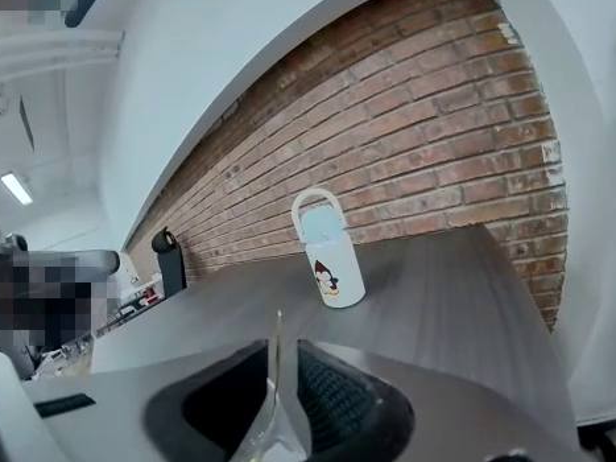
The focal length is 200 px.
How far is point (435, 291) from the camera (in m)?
0.28
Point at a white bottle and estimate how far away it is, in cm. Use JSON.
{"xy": [329, 246], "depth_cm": 33.0}
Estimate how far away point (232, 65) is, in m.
0.51
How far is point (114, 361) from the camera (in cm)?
40.4
